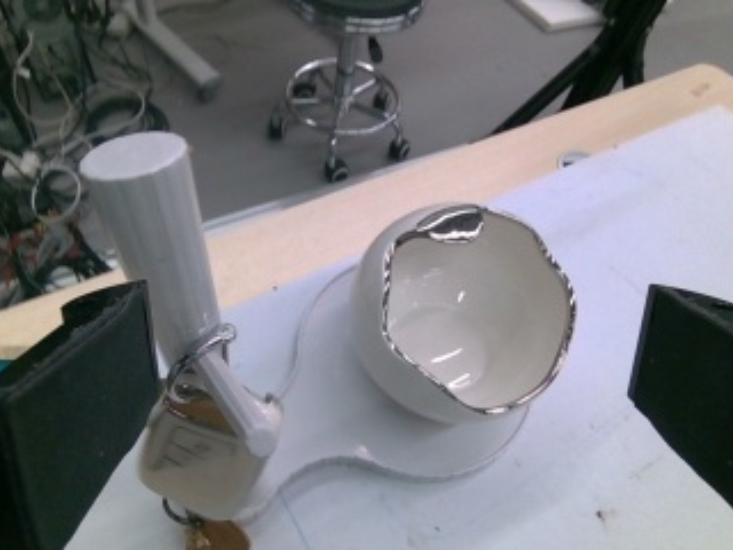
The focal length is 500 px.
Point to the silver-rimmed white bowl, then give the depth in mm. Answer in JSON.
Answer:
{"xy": [473, 315], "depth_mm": 355}

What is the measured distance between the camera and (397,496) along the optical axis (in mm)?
306

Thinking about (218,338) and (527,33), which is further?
(527,33)

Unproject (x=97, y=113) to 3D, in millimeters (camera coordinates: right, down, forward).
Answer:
(-791, -474, 1408)

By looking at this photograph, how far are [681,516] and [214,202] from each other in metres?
1.19

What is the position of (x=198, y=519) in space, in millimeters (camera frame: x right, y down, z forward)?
(-92, 133, 264)

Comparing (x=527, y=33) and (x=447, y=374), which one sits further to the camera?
(x=527, y=33)

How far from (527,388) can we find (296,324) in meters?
0.16

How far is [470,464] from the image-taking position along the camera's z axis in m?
0.31

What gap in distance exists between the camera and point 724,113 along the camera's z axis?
0.62 meters

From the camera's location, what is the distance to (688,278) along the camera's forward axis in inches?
17.76

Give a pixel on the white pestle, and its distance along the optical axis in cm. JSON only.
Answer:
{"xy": [159, 246], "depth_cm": 10.4}

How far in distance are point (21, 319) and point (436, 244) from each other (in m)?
0.31

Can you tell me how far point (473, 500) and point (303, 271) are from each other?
21.4 centimetres

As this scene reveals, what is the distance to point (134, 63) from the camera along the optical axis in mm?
1589

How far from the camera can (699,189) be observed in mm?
529

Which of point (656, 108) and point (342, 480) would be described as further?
point (656, 108)

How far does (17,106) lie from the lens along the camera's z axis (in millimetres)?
1232

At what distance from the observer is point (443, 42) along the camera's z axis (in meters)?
1.94
